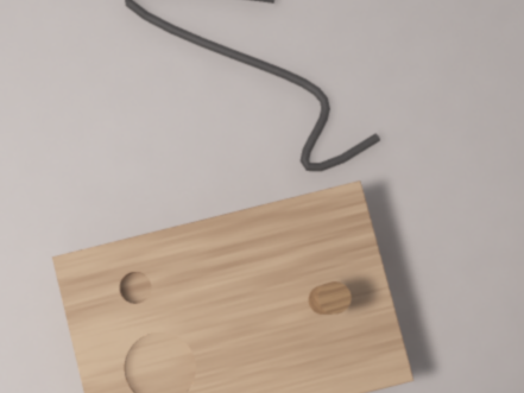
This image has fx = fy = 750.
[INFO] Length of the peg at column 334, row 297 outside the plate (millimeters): 32
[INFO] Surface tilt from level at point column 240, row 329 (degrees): 0
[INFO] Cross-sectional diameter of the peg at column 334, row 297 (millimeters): 13
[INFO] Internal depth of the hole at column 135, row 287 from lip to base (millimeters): 8
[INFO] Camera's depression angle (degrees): 80
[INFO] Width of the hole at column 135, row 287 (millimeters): 15
